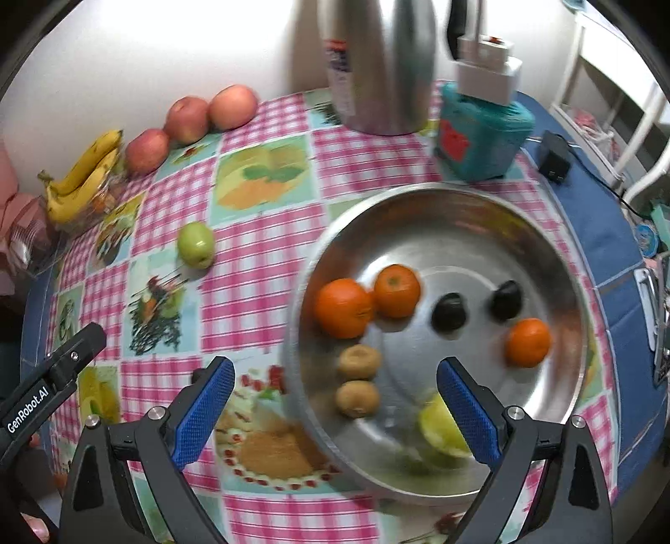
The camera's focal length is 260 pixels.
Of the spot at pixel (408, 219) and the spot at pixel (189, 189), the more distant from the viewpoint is the spot at pixel (189, 189).
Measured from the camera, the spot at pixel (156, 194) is 274 millimetres away.
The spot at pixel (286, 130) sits 280 millimetres from the camera.
